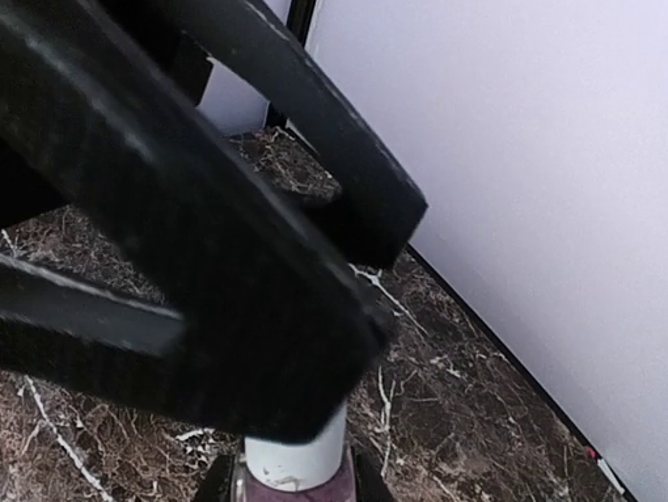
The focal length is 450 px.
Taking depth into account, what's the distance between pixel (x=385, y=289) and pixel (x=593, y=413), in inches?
Approximately 13.4 in.
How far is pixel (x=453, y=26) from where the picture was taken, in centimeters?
I'd say 51.6 cm.
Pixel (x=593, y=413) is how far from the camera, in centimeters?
Around 51.2 cm.
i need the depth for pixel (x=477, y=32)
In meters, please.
Estimated at 0.496 m.
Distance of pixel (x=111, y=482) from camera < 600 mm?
Yes
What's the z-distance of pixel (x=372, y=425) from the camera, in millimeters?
Looks like 450 mm.
